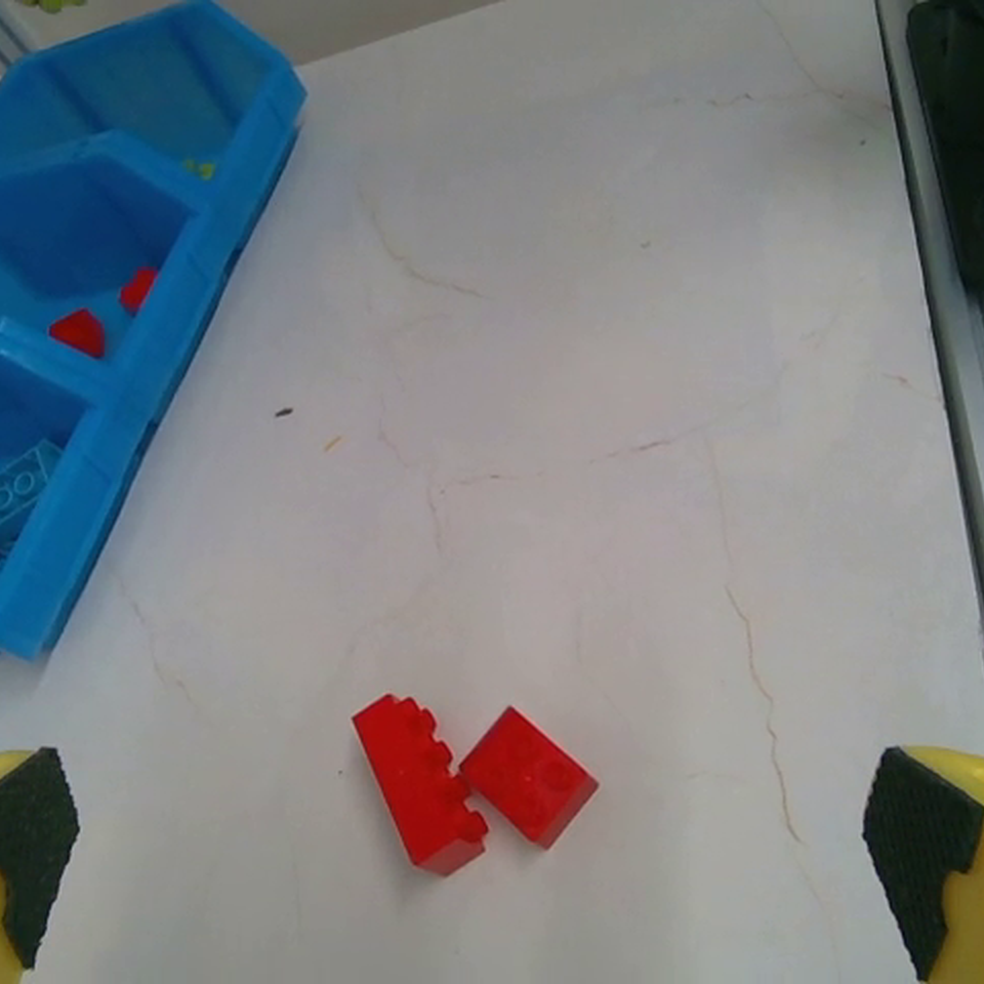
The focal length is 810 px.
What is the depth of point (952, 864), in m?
0.078
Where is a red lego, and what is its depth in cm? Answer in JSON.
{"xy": [441, 831], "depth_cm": 28.5}
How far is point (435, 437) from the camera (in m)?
0.421
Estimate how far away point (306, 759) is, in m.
0.354
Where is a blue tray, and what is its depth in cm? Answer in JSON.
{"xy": [128, 148], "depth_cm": 50.1}
